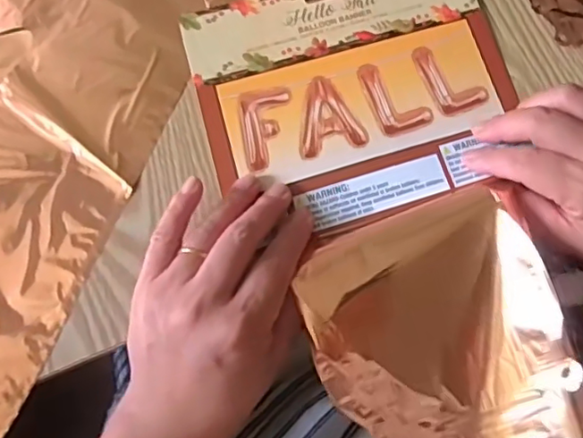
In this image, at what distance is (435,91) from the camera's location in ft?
1.14

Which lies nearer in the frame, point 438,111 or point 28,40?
point 438,111

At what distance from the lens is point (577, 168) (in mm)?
279

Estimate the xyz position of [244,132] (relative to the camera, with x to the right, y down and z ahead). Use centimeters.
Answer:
(-2.7, -5.5, 35.4)

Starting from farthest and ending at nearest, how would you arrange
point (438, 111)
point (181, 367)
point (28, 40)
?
point (28, 40)
point (438, 111)
point (181, 367)

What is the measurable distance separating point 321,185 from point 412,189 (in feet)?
0.18

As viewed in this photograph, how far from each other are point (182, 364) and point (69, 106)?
17.9cm

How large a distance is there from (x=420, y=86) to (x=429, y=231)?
9.6 centimetres

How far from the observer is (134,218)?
0.35 m

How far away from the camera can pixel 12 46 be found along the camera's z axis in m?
0.38

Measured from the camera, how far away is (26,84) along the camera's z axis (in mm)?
374

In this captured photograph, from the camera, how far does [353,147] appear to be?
345 millimetres

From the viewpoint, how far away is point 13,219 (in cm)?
35.7

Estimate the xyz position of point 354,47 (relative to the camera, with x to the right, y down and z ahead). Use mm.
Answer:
(41, -111, 356)

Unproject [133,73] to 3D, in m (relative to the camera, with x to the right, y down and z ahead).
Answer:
(-0.099, -0.094, 0.369)

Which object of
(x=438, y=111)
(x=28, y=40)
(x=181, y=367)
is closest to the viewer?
(x=181, y=367)

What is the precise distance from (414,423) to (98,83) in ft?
0.89

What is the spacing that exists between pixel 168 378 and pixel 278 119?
0.15 m

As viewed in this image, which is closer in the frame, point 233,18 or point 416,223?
point 416,223

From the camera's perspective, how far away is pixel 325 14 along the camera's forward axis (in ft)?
1.19

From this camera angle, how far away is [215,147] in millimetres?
355

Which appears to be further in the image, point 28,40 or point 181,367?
point 28,40

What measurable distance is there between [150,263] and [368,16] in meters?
0.20
